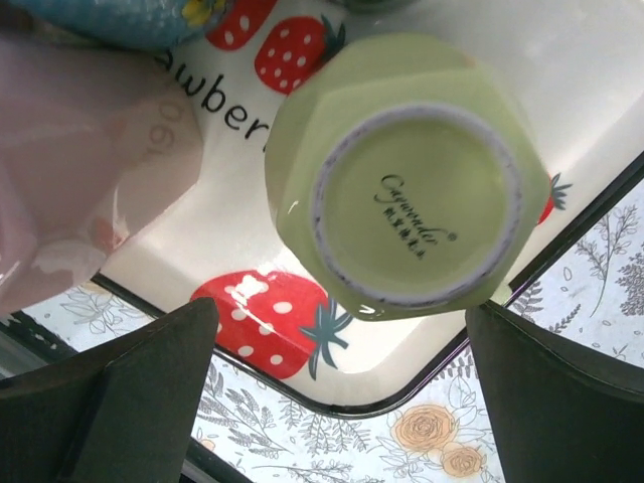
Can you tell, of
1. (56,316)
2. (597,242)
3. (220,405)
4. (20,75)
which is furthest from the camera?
(220,405)

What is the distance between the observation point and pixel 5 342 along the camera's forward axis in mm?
254

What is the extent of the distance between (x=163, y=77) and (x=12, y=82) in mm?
82

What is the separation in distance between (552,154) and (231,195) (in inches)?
6.06

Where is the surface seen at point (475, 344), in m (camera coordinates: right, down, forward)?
(0.050, 0.033, 0.137)

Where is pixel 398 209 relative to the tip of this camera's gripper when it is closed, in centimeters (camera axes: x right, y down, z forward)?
(1.0, -2.7, -5.2)

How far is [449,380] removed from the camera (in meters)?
0.253

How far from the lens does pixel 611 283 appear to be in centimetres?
22.6

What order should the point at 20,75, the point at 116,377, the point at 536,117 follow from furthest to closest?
the point at 536,117
the point at 20,75
the point at 116,377

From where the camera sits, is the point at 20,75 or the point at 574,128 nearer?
the point at 20,75

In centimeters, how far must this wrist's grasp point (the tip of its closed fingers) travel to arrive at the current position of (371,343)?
9.9

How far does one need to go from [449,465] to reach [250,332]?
0.164 meters

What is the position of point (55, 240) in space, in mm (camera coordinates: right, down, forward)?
(-65, 0, 109)

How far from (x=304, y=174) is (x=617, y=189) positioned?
0.559 feet

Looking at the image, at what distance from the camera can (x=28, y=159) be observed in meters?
0.102

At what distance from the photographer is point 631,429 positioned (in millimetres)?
61

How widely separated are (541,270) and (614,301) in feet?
0.211

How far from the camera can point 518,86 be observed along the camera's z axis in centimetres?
18.7

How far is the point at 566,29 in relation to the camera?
0.582ft

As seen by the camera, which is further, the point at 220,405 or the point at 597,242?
the point at 220,405

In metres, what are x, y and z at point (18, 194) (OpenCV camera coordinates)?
(-0.068, -0.010, 0.101)

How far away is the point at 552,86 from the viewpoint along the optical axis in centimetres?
18.6

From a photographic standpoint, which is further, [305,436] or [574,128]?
[305,436]

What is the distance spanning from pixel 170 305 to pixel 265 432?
0.107 meters

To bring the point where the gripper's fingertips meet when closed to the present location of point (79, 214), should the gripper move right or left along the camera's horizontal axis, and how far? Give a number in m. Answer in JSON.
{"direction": "left", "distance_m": 0.070}

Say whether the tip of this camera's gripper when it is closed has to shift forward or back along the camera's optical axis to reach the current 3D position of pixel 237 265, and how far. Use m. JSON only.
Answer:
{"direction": "forward", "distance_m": 0.076}

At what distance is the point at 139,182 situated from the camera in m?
0.142
